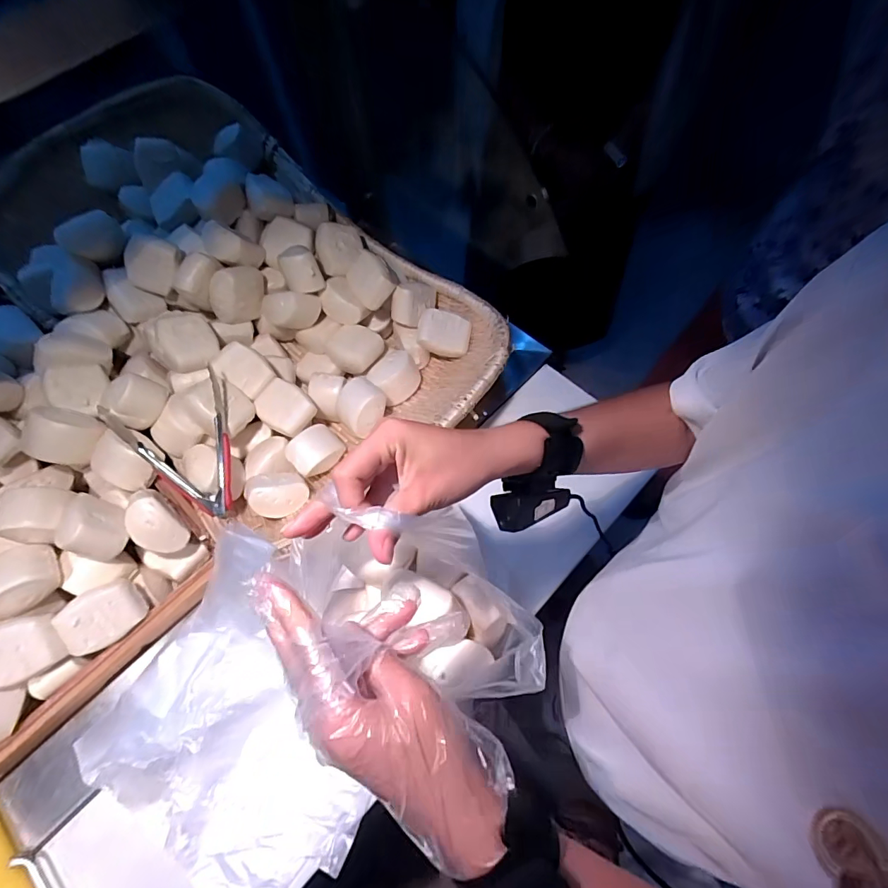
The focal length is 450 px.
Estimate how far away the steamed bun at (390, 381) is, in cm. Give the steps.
Endpoints: (382, 356), (412, 395)
Real span ≈ 8.2 cm
Span in pixels = √((412 - 382)² + (395 - 356)²) = 49 px
Distance = focal length × real span / span in pixels = 450 × 8.2 / 49 = 75.3 cm
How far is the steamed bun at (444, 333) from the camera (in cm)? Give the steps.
Endpoints: (417, 333), (471, 333)
Real span ≈ 9.0 cm
Span in pixels = 471 - 417 = 54 px
Distance = focal length × real span / span in pixels = 450 × 9.0 / 54 = 75.0 cm
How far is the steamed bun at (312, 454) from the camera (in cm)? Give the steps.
Endpoints: (295, 470), (335, 434)
Real span ≈ 8.4 cm
Span in pixels = √((335 - 295)² + (470 - 434)²) = 54 px
Distance = focal length × real span / span in pixels = 450 × 8.4 / 54 = 70.0 cm
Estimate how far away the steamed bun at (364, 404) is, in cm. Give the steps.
Endpoints: (341, 388), (380, 423)
Real span ≈ 8.2 cm
Span in pixels = √((380 - 341)² + (423 - 388)²) = 52 px
Distance = focal length × real span / span in pixels = 450 × 8.2 / 52 = 71.0 cm
